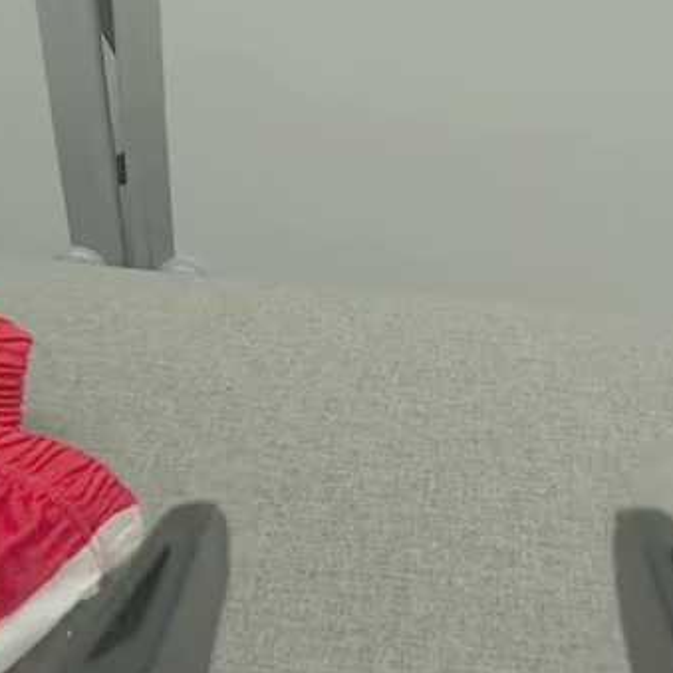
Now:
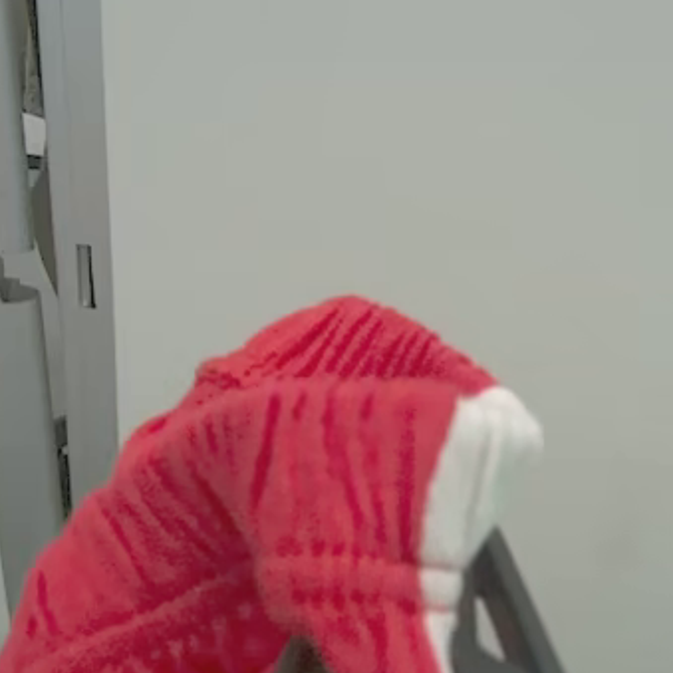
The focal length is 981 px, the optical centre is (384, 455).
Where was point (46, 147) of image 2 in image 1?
out of view
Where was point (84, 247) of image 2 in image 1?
out of view
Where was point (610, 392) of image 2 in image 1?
out of view
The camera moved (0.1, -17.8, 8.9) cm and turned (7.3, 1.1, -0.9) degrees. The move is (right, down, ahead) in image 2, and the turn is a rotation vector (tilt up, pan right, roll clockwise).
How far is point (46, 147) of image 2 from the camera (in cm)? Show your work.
In image 1: out of view, so can't triangulate
Depth ≈ 50.3 cm
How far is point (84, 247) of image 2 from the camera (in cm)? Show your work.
In image 1: out of view, so can't triangulate
Depth ≈ 52.5 cm
